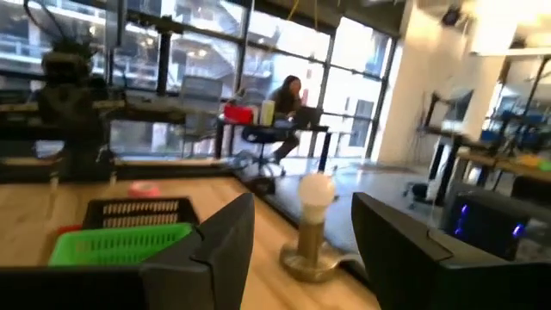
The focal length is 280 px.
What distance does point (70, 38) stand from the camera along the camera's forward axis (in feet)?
1.755

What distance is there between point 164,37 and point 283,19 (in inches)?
119.68

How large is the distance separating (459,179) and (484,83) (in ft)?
8.683

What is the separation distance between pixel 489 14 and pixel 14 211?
600.1 cm

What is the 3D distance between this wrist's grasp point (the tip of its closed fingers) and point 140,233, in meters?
0.352

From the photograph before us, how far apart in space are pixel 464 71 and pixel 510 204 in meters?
3.375

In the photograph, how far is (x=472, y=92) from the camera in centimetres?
302.6

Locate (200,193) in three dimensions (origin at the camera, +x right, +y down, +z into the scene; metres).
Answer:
(-0.197, 0.093, 0.680)

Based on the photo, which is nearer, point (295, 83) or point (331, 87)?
point (295, 83)

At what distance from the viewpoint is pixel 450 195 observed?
2.822 m

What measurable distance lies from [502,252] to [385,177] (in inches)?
87.69

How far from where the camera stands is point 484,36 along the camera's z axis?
4.553m

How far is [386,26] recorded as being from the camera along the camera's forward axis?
464.4 cm

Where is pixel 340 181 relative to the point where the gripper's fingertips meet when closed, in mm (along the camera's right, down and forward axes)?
(826, 347, 3804)

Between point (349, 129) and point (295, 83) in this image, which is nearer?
point (295, 83)

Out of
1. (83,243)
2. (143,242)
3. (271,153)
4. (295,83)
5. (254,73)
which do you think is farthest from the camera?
(254,73)

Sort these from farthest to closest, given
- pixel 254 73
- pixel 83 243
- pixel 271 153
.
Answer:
pixel 254 73 > pixel 271 153 > pixel 83 243

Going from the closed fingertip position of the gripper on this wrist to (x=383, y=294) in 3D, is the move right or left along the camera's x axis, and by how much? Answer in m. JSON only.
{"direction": "right", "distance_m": 0.020}

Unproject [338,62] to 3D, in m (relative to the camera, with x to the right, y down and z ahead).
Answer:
(0.960, -1.539, 4.612)

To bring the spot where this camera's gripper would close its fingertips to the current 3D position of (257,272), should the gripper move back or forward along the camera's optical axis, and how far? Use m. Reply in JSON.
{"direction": "forward", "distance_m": 0.318}

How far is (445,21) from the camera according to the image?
468.4 cm

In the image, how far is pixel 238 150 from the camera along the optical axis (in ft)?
11.056

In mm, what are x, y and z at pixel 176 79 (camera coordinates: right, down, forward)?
(-1287, -927, 3405)

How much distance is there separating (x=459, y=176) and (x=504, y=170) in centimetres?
40.6

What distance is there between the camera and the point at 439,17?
4.687 metres

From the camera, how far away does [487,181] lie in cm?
302.6

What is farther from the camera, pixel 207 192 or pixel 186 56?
pixel 186 56
